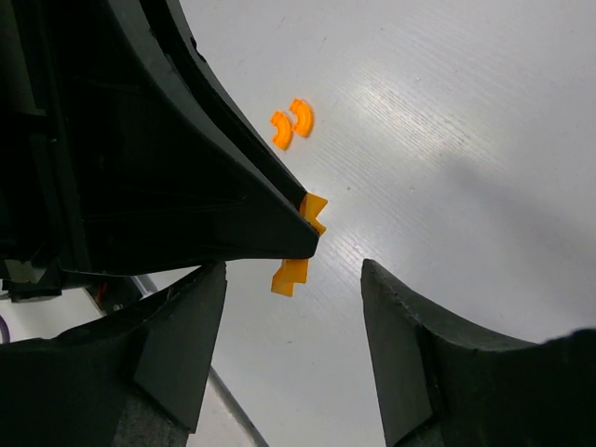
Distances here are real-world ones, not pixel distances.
the spot at (438, 380) to the spot at (266, 402) dist:
400 mm.
the spot at (211, 211) to the spot at (263, 347) dist:
333 mm.
the spot at (136, 73) to the spot at (333, 170) dist:
301 mm.
deeper of the spot at (333, 170) and the spot at (438, 380):
The spot at (333, 170).
the spot at (263, 347) depth from viewpoint:
416 mm.
the spot at (476, 126) distance to camera:
315 mm.
the spot at (136, 73) z-depth:
88 mm.
the spot at (266, 402) observed depth:
412 mm.
